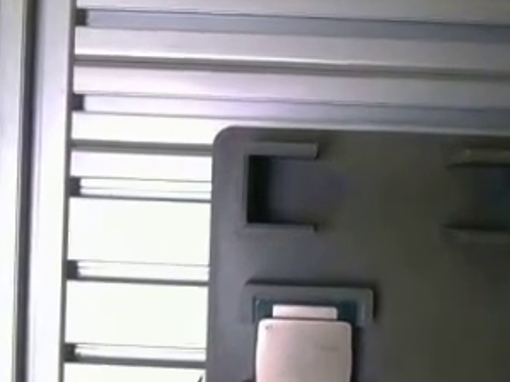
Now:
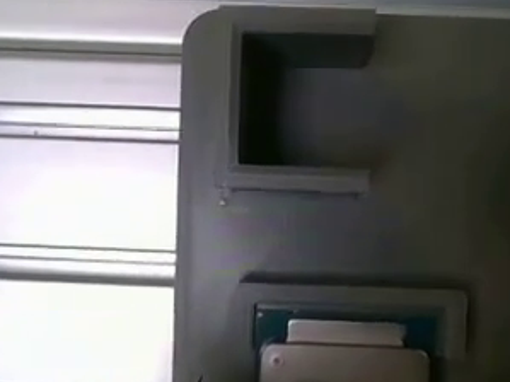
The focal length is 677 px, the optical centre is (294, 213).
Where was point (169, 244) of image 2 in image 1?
[206, 262]
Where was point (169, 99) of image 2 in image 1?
[205, 176]
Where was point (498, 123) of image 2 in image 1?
[394, 192]
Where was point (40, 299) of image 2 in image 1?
[127, 293]
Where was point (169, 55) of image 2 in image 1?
[205, 150]
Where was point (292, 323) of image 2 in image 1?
[275, 307]
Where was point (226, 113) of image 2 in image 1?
[239, 197]
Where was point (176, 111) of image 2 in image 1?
[209, 183]
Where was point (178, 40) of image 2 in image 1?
[210, 142]
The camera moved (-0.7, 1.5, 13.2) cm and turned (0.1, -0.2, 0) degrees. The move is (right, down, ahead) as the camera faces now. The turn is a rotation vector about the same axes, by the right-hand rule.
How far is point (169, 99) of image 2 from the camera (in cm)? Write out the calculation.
In image 1: (205, 176)
Lens distortion: small
Without the rotation = (205, 176) rotated by (-0.1, 0.2, 0) degrees = (207, 177)
Parallax in y = 177 - 99 = 78 px
Pixels from centre = 177 - 213 = -36 px
Depth = (focal length * move down - pixels from centre * move ahead) / parallax = (677 * 1.5 - (-36) * 13.2) / 78 = (1015.5 - (-475.2)) / 78 = 1490.7 / 78 = 19.1 cm
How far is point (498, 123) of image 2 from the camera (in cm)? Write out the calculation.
In image 1: (394, 192)
Lens distortion: small
Without the rotation = (394, 192) rotated by (-0.1, 0.2, 0) degrees = (396, 193)
Parallax in x = 396 - 498 = -102 px
Pixels from centre = 396 - 294 = 102 px
Depth = (focal length * move right - pixels from centre * move ahead) / parallax = (677 * (-0.7) - 102 * 13.2) / (-102) = (-473.9 - 1346.4) / (-102) = -1820.3 / (-102) = 17.8 cm
